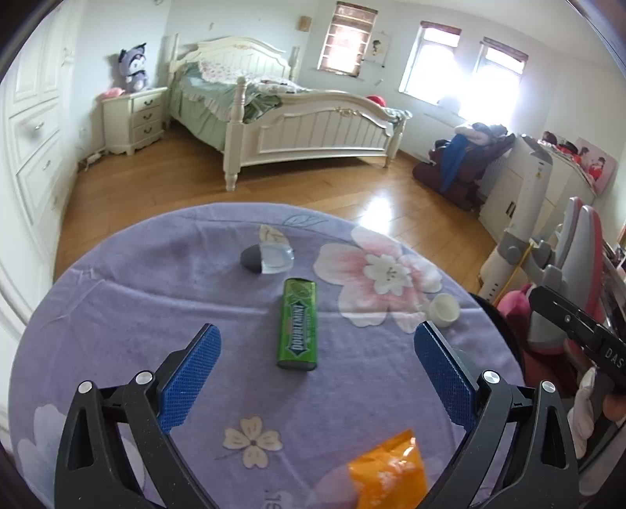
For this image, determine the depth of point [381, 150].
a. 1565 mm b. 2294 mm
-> b
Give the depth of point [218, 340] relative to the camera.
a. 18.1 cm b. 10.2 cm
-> b
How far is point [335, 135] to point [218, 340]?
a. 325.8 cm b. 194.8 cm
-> b
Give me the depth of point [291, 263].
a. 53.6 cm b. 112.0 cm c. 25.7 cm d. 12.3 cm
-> c
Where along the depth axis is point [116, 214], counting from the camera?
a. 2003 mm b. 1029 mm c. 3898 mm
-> b
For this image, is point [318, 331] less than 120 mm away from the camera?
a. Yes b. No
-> b
